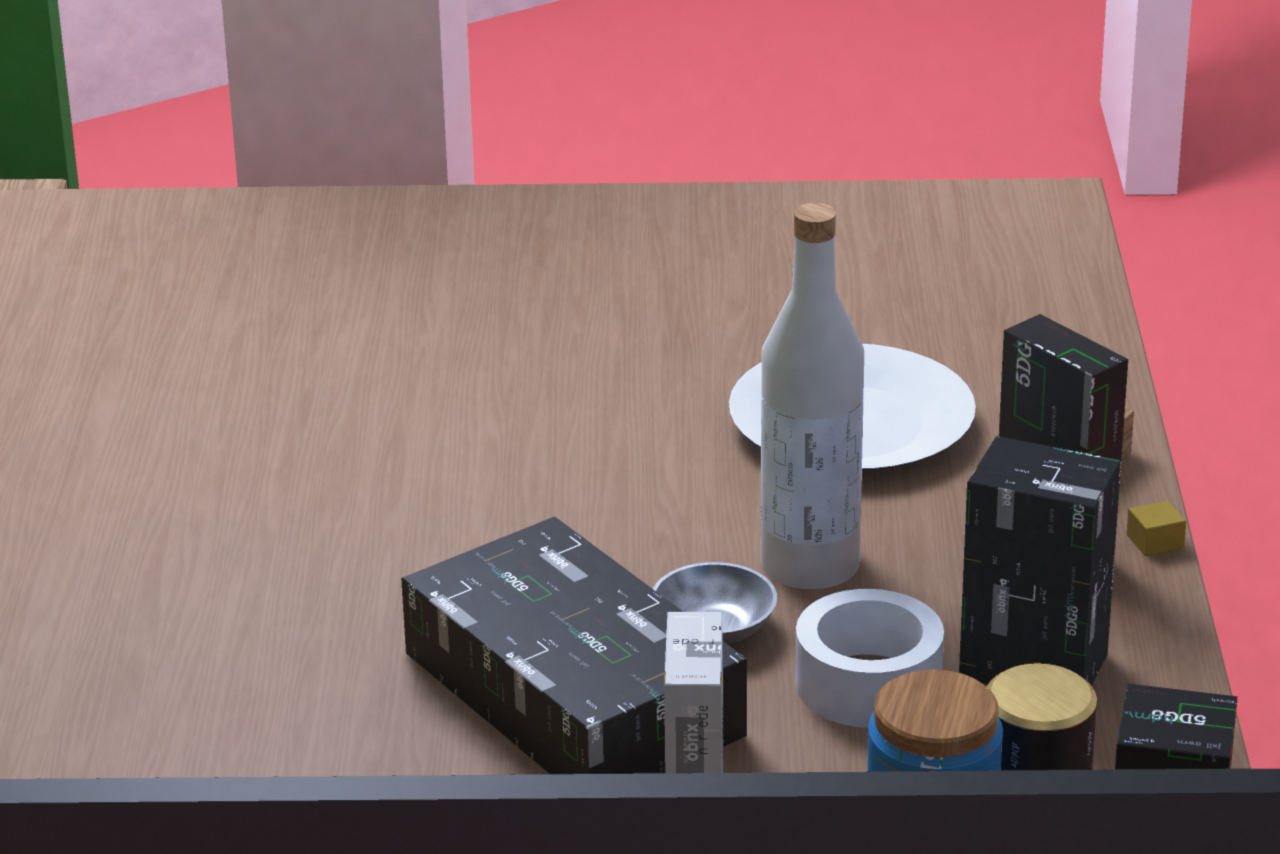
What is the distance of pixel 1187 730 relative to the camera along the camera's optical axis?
1.998m

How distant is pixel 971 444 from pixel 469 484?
1.341ft

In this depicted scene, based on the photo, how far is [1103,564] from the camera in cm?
234.5

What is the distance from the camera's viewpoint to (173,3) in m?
4.828

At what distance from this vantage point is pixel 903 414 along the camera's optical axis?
2.713 m

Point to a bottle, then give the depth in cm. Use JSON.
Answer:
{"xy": [812, 421], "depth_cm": 242.6}

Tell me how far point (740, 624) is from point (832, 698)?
5.27 inches

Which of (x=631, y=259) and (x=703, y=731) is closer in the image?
(x=703, y=731)

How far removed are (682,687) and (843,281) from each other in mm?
875

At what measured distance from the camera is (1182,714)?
201.2 centimetres

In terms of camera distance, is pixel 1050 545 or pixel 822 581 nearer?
pixel 1050 545

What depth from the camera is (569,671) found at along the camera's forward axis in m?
2.296

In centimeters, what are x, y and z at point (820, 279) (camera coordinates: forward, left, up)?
(239.1, -13.1, 10.7)

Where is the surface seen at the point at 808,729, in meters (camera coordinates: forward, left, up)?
(2.349, -0.120, -0.215)

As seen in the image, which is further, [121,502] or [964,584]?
[121,502]

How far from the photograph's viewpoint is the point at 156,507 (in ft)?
8.581

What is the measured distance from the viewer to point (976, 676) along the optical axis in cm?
239.2

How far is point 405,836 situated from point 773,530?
846mm

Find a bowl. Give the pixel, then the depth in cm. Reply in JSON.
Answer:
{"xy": [722, 593], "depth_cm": 248.1}
